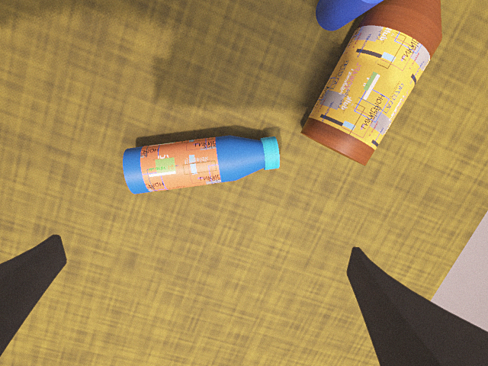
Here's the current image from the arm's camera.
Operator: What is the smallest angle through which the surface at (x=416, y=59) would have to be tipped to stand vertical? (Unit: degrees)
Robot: about 71 deg
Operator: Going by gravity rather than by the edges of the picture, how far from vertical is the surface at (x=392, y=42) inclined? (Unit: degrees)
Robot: about 67 deg
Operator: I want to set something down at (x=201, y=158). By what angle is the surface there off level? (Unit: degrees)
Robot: about 20 deg
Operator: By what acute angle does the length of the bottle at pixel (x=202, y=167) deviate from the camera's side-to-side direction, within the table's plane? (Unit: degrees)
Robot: about 7 deg
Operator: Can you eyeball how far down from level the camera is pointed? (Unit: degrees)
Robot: about 74 deg
